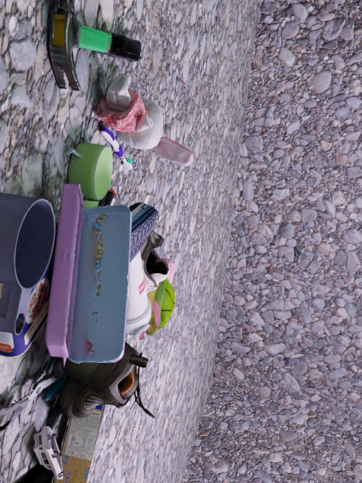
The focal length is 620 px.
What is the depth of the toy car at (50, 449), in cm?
95.2
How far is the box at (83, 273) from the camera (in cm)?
75.7
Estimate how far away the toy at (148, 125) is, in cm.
97.2
